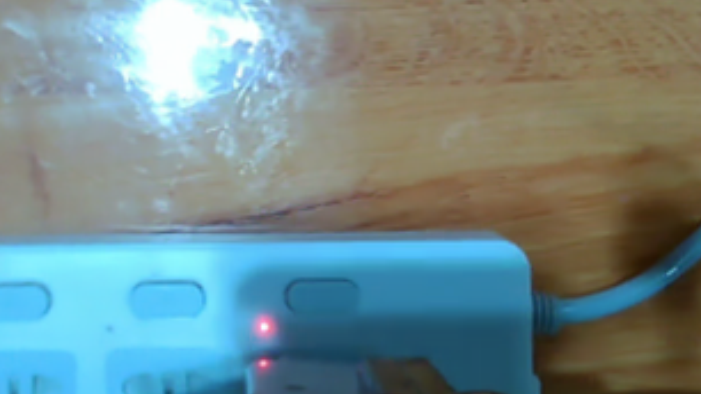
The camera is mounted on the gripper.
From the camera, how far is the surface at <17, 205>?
304 millimeters

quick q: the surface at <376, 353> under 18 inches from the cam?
Yes

